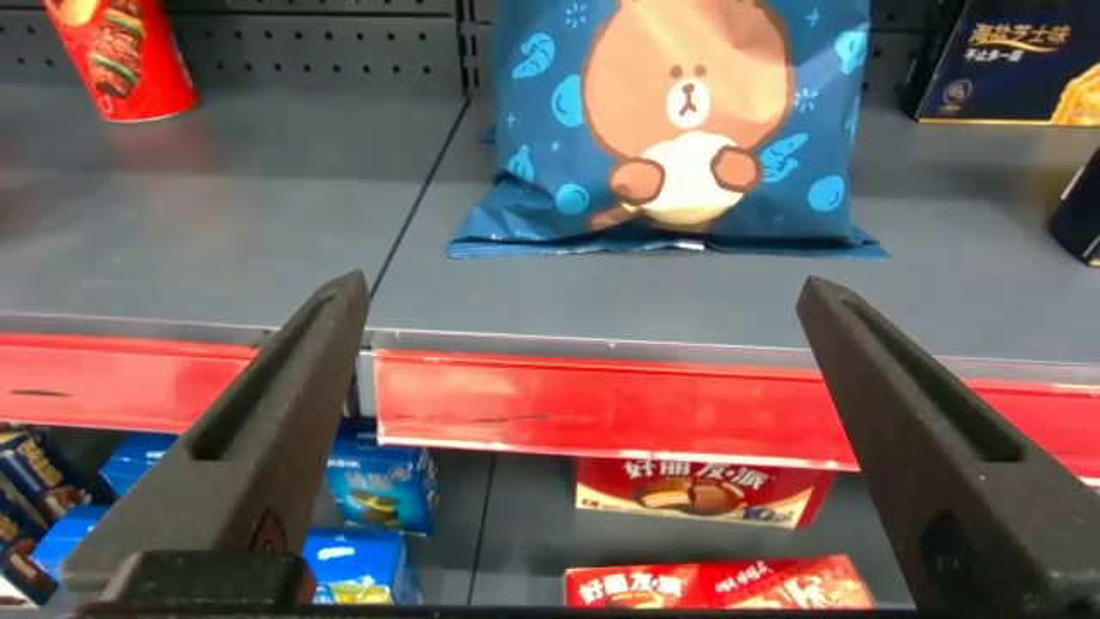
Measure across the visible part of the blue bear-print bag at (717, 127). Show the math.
Physical size: about 17.1 cm
Edges: (495, 128), (854, 127)
Size in pixels = sqrt((854 - 495)^2 + (128 - 127)^2) = 359 px
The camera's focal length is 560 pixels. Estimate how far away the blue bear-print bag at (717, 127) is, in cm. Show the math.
Depth = focal length * physical size / size in pixels = 560 * 17.1 / 359 = 26.7 cm
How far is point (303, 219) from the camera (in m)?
0.315
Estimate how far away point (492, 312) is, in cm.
25.3
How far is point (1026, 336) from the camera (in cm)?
23.7
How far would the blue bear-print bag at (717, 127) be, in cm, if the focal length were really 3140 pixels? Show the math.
Depth = focal length * physical size / size in pixels = 3140 * 17.1 / 359 = 149.6 cm
